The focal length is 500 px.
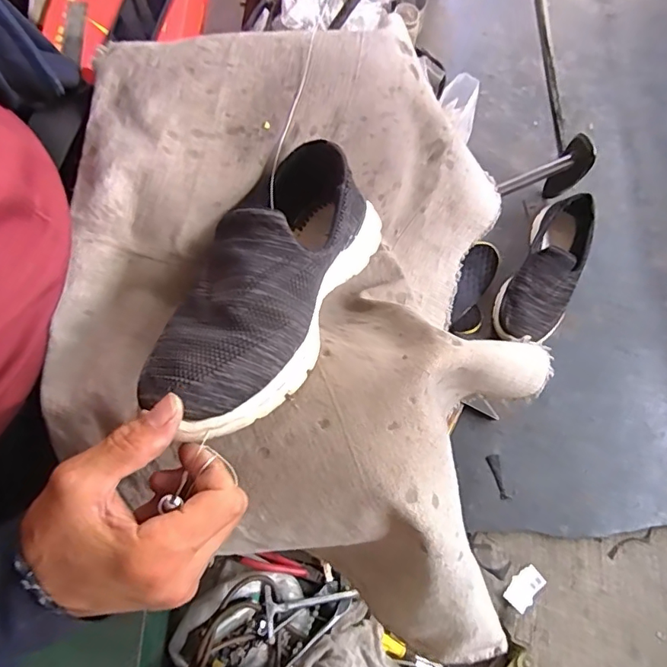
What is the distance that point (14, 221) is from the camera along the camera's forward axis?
295 millimetres

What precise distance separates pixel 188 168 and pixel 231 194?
0.122 ft

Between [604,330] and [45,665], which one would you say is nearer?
[45,665]

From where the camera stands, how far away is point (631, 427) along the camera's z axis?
727 millimetres

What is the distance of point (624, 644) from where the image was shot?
0.660m

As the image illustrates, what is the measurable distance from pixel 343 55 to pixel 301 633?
0.646 m

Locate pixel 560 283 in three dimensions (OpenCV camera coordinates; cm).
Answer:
(33.2, -7.3, 72.6)

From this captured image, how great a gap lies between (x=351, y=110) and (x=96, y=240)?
0.230 metres

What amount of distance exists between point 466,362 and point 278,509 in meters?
0.161

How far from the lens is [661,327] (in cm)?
76.5

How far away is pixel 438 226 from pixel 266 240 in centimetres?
27.6

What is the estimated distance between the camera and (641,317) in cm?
76.8

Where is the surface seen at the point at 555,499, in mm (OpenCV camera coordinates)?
(314, 235, 700)

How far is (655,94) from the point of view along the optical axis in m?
0.865

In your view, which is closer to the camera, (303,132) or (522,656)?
(303,132)

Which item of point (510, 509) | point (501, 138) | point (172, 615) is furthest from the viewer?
point (501, 138)

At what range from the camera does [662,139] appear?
0.843 meters

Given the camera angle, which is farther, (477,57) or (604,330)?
(477,57)

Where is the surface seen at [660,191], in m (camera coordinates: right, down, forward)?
(0.539, -0.234, 0.818)

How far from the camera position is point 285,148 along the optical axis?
0.407 metres

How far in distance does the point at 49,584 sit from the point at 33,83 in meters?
0.310

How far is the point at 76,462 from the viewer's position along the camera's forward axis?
241 millimetres

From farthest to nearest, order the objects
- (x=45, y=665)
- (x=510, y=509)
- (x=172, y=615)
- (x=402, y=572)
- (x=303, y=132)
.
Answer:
(x=510, y=509) > (x=172, y=615) > (x=45, y=665) > (x=303, y=132) > (x=402, y=572)
